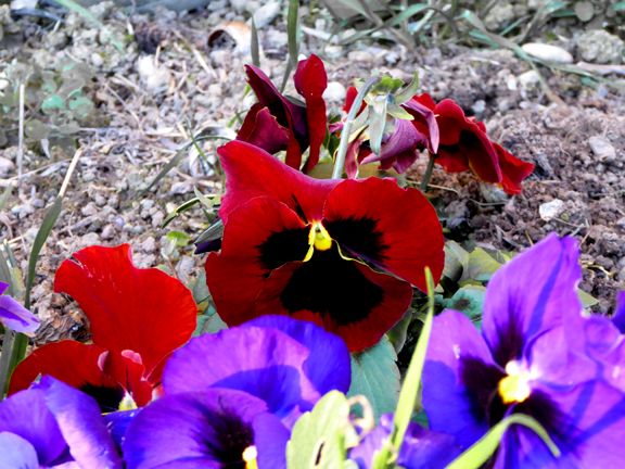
Q1. What would you say the width of the dark blotch on petal @ column 332, row 290 is?
A: 3 centimeters
B: 5 centimeters
C: 21 centimeters
D: 11 centimeters
A1. A

Q2. Please, the length of the red pansy flower @ column 319, row 246?
A: 6 centimeters
B: 10 centimeters
A2. A

Q3. Looking at this picture, how long is the pansy petal @ column 337, row 298?
A: 7 centimeters
B: 4 centimeters
A3. B

Q4. What is the Euclidean distance between the green stem @ column 348, row 127 and the dark blotch on petal @ column 332, row 290?
A: 2 centimeters
B: 5 centimeters
A4. B

